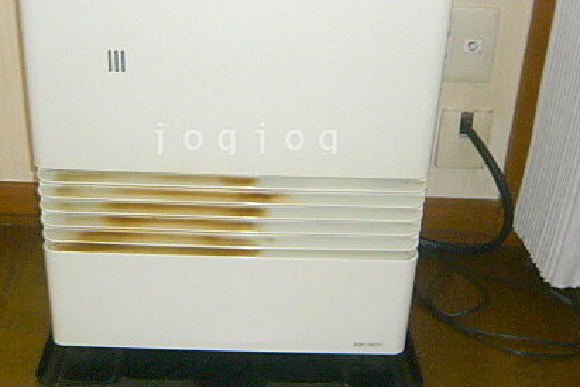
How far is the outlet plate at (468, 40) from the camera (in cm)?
114.0
